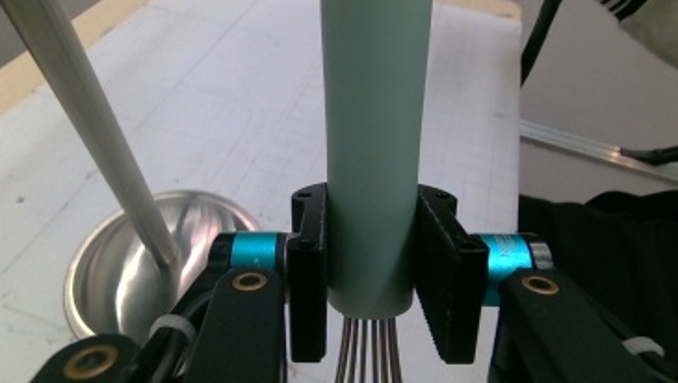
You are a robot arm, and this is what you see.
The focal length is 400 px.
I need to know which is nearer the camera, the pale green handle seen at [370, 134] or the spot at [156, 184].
the pale green handle seen at [370, 134]
